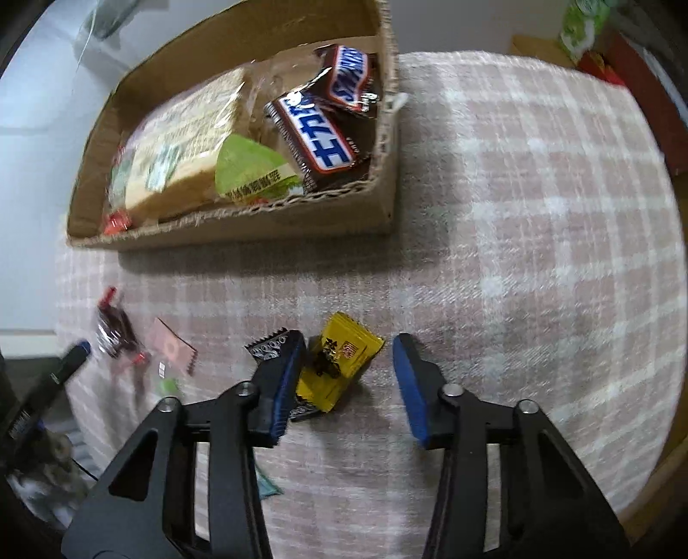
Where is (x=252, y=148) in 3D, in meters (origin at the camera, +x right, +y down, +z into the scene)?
(-0.039, -0.052, 0.099)

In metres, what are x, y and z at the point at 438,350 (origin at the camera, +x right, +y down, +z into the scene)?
(0.045, 0.038, 0.120)

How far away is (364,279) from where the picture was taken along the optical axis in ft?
0.431

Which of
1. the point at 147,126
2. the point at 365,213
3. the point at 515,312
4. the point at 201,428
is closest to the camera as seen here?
the point at 201,428

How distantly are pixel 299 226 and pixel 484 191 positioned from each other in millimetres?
95

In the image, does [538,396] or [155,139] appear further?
[155,139]

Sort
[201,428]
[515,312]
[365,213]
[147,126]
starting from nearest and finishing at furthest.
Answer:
[201,428], [365,213], [515,312], [147,126]

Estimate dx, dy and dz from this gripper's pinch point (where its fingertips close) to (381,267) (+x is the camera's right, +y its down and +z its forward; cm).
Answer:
(1.7, -3.8, 0.1)

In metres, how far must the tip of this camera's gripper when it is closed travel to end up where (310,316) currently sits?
0.024

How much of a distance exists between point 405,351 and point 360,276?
4.6 cm

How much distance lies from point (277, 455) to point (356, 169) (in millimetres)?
168

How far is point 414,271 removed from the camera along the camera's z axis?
126 millimetres

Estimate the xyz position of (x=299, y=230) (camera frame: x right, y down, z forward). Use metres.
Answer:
(-0.021, -0.019, 0.118)

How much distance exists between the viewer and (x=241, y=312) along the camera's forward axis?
0.146 m

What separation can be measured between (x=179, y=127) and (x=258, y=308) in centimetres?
12.5

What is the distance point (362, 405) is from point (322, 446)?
0.038 meters

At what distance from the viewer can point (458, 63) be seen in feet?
0.418

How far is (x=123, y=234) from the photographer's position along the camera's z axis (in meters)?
0.095

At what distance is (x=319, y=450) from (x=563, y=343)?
149mm

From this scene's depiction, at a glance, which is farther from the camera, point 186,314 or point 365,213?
point 186,314

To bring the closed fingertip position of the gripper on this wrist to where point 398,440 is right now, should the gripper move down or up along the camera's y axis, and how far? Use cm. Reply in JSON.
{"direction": "down", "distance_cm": 5.3}

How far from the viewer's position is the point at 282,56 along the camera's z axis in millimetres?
151

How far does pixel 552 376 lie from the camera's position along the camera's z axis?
0.102m

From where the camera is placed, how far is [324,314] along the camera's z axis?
0.135 meters

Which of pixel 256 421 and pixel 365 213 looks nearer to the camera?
pixel 256 421

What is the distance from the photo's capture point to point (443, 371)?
118 millimetres

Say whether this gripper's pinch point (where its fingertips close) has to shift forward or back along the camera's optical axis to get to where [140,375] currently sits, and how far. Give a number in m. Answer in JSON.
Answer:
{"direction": "forward", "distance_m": 0.037}
